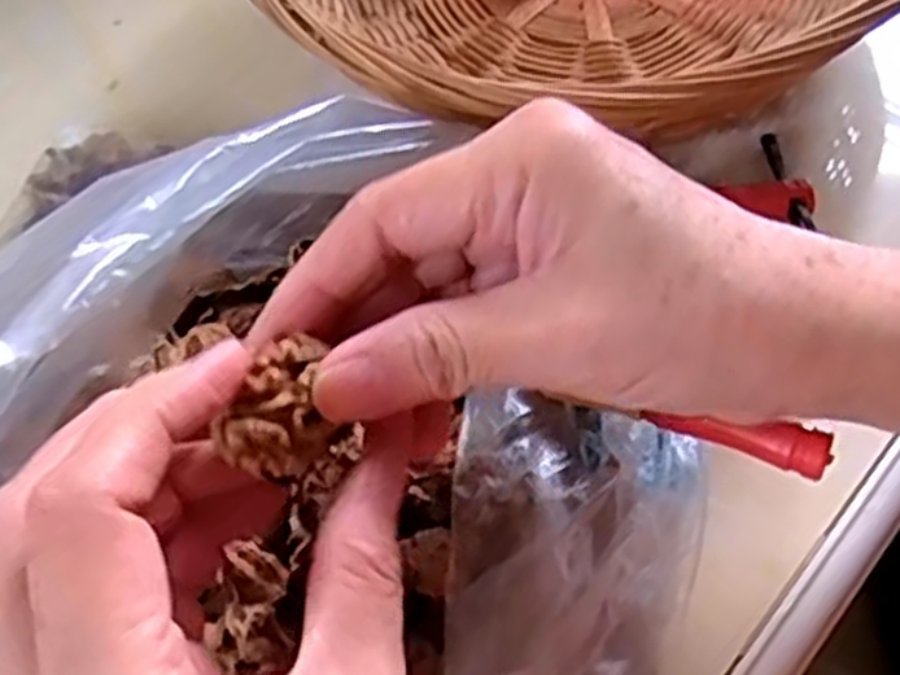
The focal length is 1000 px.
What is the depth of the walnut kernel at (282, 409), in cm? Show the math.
Opposite edges: (285, 338), (285, 483)
Actual span ~ 3.1 cm
Apparent span = 483 - 338 = 145 px
Distance = focal length * actual span / apparent span = 1000 * 3.1 / 145 = 21.4 cm
